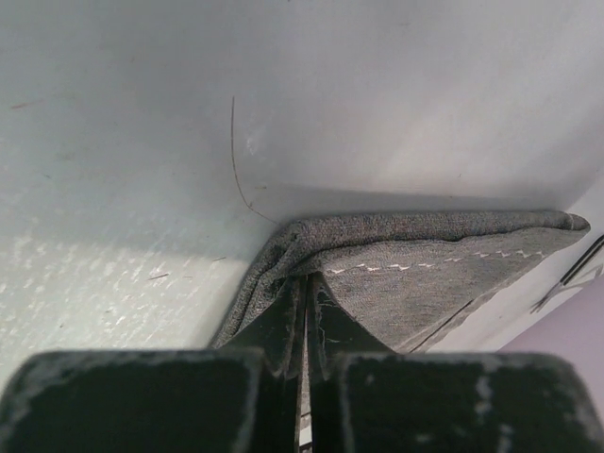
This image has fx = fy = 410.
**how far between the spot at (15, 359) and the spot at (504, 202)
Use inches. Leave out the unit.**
8.4

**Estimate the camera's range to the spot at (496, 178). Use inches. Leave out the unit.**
7.1

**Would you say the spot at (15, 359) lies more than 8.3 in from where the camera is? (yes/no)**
no

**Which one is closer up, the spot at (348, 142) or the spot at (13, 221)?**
spot at (13, 221)

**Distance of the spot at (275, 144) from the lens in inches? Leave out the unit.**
3.9

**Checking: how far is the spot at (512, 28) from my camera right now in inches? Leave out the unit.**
4.3

